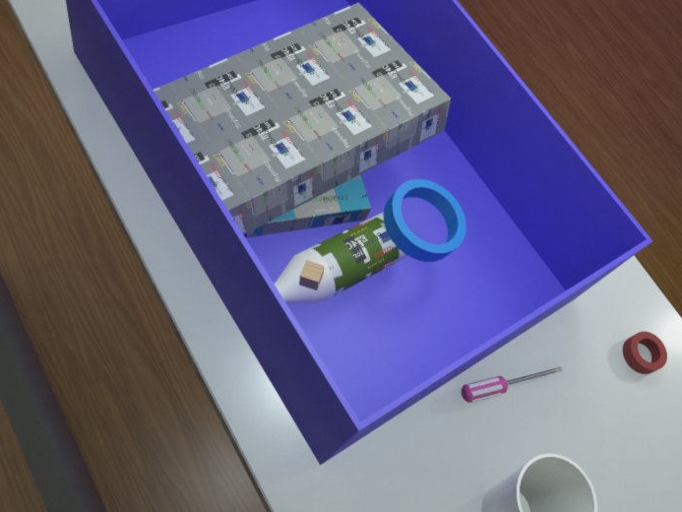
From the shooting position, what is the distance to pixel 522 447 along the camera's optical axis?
0.81 meters

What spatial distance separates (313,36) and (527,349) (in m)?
0.47

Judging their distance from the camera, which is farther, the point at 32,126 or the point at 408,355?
the point at 32,126

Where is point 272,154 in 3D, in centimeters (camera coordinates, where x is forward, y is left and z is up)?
(77.4, 7.6, 11.2)

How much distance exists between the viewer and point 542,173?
0.85m

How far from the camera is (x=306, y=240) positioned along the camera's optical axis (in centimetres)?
85.8

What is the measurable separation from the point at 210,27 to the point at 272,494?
2.034ft

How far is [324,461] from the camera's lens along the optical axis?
0.73m

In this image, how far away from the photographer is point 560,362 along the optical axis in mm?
866

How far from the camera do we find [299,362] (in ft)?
2.16

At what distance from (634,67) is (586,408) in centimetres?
191.7

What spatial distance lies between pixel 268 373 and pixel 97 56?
0.41 meters

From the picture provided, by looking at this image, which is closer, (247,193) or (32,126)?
(247,193)

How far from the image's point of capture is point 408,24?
3.110 feet

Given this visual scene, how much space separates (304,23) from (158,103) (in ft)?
1.26

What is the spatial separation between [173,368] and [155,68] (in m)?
0.87

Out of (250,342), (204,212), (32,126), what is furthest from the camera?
(32,126)

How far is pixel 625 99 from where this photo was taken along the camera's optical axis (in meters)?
2.33

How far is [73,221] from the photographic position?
1.72m

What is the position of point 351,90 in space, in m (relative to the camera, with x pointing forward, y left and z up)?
(0.824, -0.013, 0.195)

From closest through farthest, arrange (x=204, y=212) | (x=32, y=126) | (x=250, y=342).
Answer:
1. (x=204, y=212)
2. (x=250, y=342)
3. (x=32, y=126)

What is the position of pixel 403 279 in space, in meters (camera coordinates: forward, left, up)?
(0.865, -0.076, -0.028)
